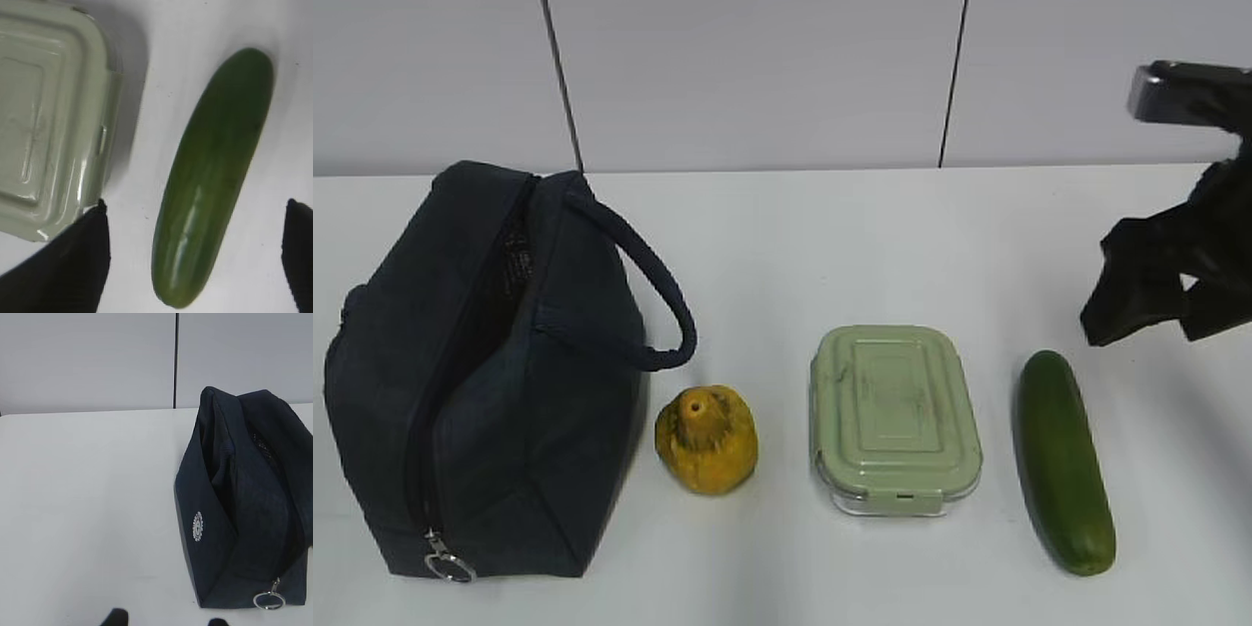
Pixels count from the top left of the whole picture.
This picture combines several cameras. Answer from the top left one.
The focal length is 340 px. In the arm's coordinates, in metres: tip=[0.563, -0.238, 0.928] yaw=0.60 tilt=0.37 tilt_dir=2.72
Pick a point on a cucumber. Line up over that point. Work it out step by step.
Cucumber: pixel (215, 175)
Where the gripper would land: (223, 178)
Offset right in the picture ≈ -0.005 m
Offset up in the picture ≈ 0.001 m
Picture right, in the arm's axes = (cos(yaw), sin(yaw)) = (cos(0.60), sin(0.60)) = (0.825, 0.565)
Picture up, in the arm's axes = (-sin(yaw), cos(yaw)) = (-0.565, 0.825)
Move = offset right · picture right + offset up · picture up = -0.005 · (0.825, 0.565) + 0.001 · (-0.565, 0.825) = (-0.005, -0.002) m
Target = tip + move = (0.563, -0.238) + (-0.005, -0.002) = (0.558, -0.240) m
Distance to move = √((-0.005)² + (-0.002)²) = 0.005 m
Already lined up (within 0.02 m)? 0.005 < 0.02, so yes
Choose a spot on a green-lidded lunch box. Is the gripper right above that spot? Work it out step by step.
Green-lidded lunch box: pixel (40, 119)
Where the gripper would land: (223, 178)
Offset right in the picture ≈ -0.116 m
Offset up in the picture ≈ 0.037 m
Picture right, in the arm's axes = (cos(yaw), sin(yaw)) = (cos(0.60), sin(0.60)) = (0.825, 0.565)
Picture up, in the arm's axes = (-sin(yaw), cos(yaw)) = (-0.565, 0.825)
Move = offset right · picture right + offset up · picture up = -0.116 · (0.825, 0.565) + 0.037 · (-0.565, 0.825) = (-0.117, -0.035) m
Target = tip + move = (0.563, -0.238) + (-0.117, -0.035) = (0.446, -0.273) m
Distance to move = √((-0.117)² + (-0.035)²) = 0.122 m
Lined up (within 0.02 m)? 0.122 ≥ 0.02, so no
